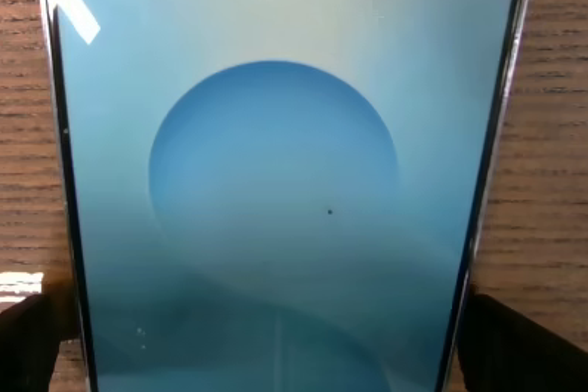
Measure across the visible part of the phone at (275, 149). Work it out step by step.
True span ~ 7.1 cm
Endpoints: (61, 149), (492, 149)
Span in pixels = 492 - 61 = 431 px
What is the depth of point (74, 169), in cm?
8.0
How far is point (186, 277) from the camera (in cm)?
8.6
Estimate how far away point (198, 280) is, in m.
0.09
